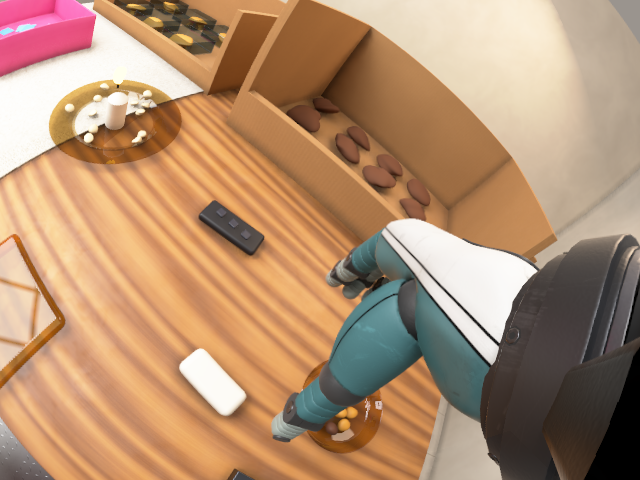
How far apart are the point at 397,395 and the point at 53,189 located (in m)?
0.85

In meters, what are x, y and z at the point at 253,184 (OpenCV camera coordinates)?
(-0.165, -0.137, 0.676)

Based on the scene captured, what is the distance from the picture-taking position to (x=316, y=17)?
0.59 meters

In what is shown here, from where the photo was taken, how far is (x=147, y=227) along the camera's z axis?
0.46m

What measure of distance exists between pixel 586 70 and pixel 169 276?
235.7 centimetres

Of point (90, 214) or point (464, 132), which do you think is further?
point (464, 132)

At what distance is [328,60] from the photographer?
0.91m

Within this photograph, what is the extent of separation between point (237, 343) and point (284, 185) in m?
0.43

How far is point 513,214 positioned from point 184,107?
1.04 metres

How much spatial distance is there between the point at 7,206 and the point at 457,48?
7.072ft

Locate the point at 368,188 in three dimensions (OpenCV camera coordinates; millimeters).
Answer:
(122, -130, 697)

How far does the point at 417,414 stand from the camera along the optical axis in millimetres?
551

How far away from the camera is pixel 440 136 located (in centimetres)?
106.9

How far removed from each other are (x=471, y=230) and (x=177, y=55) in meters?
1.20

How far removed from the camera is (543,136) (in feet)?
4.57

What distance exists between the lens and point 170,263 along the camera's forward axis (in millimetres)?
457

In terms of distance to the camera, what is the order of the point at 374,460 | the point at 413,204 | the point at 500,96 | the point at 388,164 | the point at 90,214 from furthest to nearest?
1. the point at 500,96
2. the point at 388,164
3. the point at 413,204
4. the point at 374,460
5. the point at 90,214

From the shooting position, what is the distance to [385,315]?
0.280ft

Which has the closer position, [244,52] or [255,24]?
[255,24]

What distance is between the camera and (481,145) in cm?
100.7

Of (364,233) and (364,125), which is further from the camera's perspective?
(364,125)

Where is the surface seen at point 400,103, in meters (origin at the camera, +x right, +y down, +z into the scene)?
(0.340, -0.577, 1.064)

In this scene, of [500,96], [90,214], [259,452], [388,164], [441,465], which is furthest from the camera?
[500,96]
